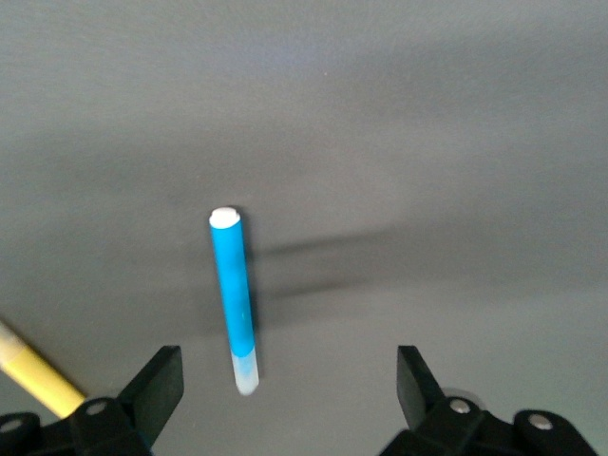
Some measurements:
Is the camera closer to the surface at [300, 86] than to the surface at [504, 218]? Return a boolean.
True
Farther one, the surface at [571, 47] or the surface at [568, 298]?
surface at [568, 298]
